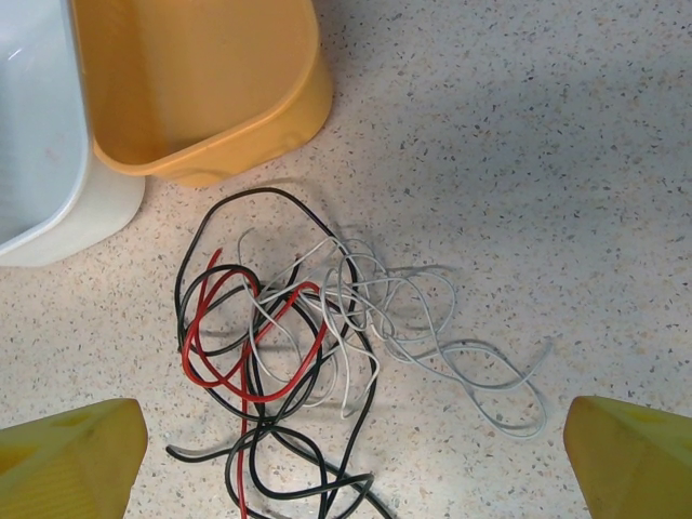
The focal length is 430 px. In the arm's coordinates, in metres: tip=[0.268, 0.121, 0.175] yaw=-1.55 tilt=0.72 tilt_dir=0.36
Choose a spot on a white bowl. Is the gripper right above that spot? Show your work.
White bowl: at (41, 130)
Where the gripper would land: (431, 379)
Error right in the image ≈ -0.329 m
Error up in the image ≈ 0.208 m
Image right, in the arm's axes = (cos(yaw), sin(yaw)) = (cos(-1.55), sin(-1.55)) = (0.021, -1.000)
Image up, in the arm's axes = (-sin(yaw), cos(yaw)) = (1.000, 0.021)
Move = error right × image right + error up × image up = -0.329 × (0.021, -1.000) + 0.208 × (1.000, 0.021) = (0.201, 0.333) m
Target = tip + move = (0.268, 0.121) + (0.201, 0.333) = (0.469, 0.454) m
Length of the move = √(0.201² + 0.333²) = 0.389 m
Lined up (within 0.02 m)? 0.389 ≥ 0.02, so no
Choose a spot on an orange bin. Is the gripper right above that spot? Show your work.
Orange bin: at (205, 89)
Where the gripper would land: (431, 379)
Error right in the image ≈ -0.161 m
Error up in the image ≈ 0.215 m
Image right, in the arm's axes = (cos(yaw), sin(yaw)) = (cos(-1.55), sin(-1.55)) = (0.021, -1.000)
Image up, in the arm's axes = (-sin(yaw), cos(yaw)) = (1.000, 0.021)
Move = error right × image right + error up × image up = -0.161 × (0.021, -1.000) + 0.215 × (1.000, 0.021) = (0.212, 0.166) m
Target = tip + move = (0.268, 0.121) + (0.212, 0.166) = (0.480, 0.287) m
Length of the move = √(0.212² + 0.166²) = 0.269 m
Lined up (within 0.02 m)? 0.269 ≥ 0.02, so no
